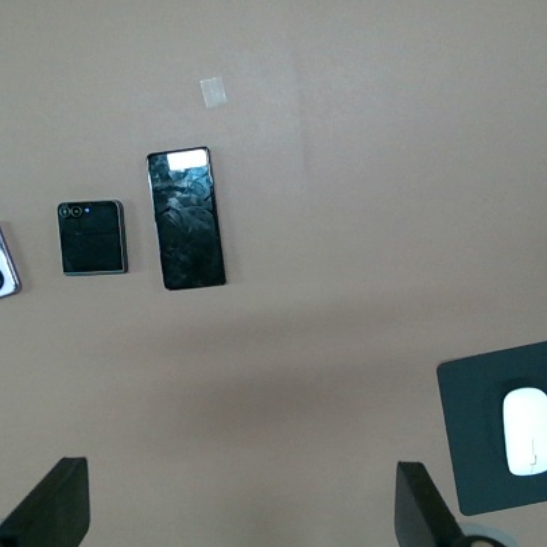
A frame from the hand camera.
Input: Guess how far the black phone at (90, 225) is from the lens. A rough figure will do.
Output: around 0.59 metres
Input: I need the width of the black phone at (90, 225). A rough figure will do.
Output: around 0.07 metres
